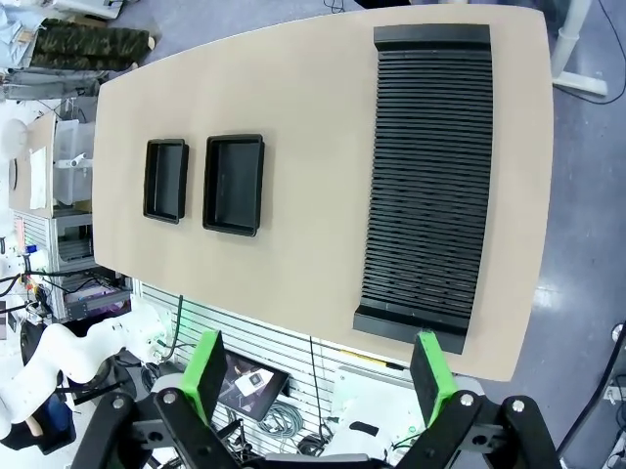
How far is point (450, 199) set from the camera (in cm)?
47.5

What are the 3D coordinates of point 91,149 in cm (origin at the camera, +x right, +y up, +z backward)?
(-144.2, 62.6, -191.0)

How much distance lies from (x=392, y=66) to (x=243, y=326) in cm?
72.0

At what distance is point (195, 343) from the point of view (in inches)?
40.25

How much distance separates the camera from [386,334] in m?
0.52

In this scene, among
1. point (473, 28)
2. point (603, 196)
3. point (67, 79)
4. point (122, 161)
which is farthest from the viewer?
point (67, 79)

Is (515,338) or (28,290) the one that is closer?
(515,338)

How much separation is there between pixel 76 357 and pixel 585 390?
1.87m

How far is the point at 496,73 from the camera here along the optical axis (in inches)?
16.81

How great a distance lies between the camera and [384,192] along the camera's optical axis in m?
0.52

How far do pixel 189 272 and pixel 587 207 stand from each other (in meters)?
1.38

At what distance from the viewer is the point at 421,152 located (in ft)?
1.59

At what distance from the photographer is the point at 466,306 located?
481 mm

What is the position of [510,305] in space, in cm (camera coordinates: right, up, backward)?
(30.0, -9.2, -46.7)

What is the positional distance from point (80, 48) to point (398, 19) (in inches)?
84.90

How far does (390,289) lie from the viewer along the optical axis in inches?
21.10

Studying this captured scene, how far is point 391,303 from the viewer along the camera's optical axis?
1.763ft

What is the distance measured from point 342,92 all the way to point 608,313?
1346 mm

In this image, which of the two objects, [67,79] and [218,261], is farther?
[67,79]

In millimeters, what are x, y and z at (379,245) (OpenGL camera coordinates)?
(104, -2, -538)

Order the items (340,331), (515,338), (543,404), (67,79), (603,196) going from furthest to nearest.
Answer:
(67,79) > (543,404) > (603,196) > (340,331) > (515,338)

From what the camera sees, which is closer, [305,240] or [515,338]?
[515,338]

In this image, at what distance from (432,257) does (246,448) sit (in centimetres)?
86.2
